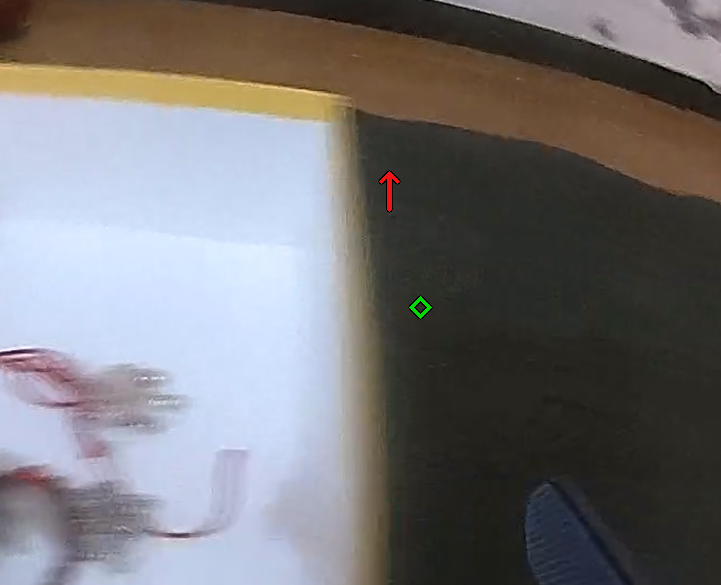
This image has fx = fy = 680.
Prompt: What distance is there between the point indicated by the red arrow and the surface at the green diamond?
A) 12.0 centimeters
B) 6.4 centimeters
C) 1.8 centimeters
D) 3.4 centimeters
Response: A

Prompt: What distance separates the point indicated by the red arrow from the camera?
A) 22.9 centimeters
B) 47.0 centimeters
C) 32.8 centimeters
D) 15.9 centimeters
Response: B

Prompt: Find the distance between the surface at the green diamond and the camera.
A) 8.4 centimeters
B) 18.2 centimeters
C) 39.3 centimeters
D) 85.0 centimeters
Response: C

